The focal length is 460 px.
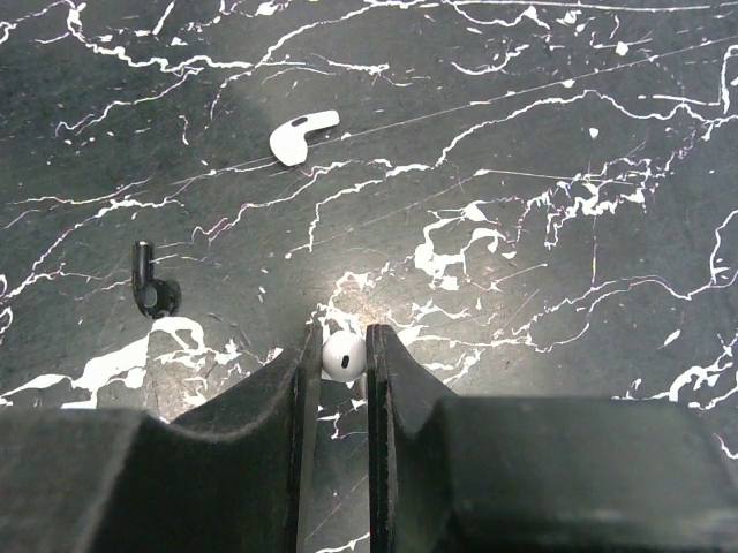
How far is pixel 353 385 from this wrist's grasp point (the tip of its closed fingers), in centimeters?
4.6

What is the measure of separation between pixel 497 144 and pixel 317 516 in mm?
178

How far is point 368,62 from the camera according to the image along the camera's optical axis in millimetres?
206

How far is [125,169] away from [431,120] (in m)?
0.13

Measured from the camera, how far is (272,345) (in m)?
0.18

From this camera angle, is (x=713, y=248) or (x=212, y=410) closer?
(x=212, y=410)

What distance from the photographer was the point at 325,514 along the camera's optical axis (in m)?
0.18

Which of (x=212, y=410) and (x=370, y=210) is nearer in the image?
(x=212, y=410)

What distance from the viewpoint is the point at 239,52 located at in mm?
199

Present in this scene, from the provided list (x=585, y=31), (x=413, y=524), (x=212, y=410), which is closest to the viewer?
(x=413, y=524)

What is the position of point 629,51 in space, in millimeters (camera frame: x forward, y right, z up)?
(224, 129, 115)

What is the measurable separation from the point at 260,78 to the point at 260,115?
0.057 ft

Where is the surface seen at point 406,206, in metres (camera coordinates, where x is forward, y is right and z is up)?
(0.199, 0.016, 0.032)

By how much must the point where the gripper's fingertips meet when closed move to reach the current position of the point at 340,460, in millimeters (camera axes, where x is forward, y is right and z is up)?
(33, -4, -56)

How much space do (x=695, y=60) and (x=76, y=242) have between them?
303mm

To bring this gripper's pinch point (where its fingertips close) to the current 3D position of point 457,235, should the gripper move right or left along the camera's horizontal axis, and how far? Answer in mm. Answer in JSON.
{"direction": "right", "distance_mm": 47}

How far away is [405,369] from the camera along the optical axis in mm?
100

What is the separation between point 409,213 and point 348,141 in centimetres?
4.2

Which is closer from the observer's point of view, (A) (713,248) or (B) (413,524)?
(B) (413,524)

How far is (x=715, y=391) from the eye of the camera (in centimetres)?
20.6

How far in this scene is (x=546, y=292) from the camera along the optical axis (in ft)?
0.66

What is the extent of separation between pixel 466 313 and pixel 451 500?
6.64 inches

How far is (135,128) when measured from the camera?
18.9cm

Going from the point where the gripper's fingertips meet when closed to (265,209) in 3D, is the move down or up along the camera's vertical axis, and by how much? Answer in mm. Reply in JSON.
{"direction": "up", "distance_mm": 47}

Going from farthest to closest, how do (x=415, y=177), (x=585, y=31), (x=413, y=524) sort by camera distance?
(x=585, y=31) → (x=415, y=177) → (x=413, y=524)

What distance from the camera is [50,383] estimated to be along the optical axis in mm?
173

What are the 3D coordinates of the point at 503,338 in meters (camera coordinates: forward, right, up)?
(0.197, 0.058, -0.025)
